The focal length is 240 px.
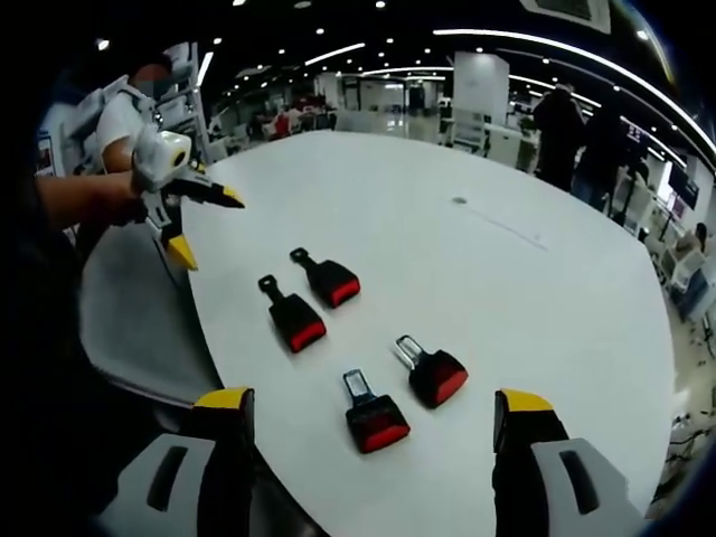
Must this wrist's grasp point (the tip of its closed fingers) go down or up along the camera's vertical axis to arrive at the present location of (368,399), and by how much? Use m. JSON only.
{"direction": "down", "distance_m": 0.063}

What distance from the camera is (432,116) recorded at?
3.580 m

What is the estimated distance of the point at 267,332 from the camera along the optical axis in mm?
294

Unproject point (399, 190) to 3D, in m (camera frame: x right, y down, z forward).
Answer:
(0.092, -0.232, 0.607)

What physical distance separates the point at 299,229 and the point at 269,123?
4425 mm

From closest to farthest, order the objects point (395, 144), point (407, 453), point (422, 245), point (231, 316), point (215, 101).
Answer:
point (407, 453) < point (231, 316) < point (422, 245) < point (395, 144) < point (215, 101)

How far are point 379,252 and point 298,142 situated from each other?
132.7 cm

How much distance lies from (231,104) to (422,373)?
246.48 inches

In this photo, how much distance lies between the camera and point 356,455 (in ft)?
0.598

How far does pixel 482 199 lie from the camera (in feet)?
1.876

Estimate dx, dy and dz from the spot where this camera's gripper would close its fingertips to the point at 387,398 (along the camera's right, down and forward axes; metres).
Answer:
(0.017, 0.054, 0.078)

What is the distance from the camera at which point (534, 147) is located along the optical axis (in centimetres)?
197.7

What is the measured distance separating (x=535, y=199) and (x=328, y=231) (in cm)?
65.9

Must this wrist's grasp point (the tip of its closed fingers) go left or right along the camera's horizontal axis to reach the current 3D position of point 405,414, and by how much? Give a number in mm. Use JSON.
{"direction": "right", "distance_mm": 37}

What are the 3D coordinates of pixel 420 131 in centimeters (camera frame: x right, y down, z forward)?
(99.4, -265.9, 367.5)

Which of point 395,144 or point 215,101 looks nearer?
point 395,144

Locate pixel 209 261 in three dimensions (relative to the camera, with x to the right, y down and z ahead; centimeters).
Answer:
(-32.9, -3.3, 42.1)

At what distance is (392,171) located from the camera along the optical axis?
0.738 metres

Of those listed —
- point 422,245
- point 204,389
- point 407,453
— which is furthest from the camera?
point 422,245

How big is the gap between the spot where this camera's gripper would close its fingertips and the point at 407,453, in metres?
0.130

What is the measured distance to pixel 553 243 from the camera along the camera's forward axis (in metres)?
0.423

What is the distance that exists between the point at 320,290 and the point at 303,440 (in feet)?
0.636

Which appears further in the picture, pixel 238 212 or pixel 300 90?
pixel 300 90

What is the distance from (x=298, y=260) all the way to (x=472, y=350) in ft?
0.999

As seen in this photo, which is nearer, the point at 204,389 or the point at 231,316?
the point at 204,389

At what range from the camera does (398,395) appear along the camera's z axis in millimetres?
229

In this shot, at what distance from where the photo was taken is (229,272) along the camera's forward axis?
389 mm
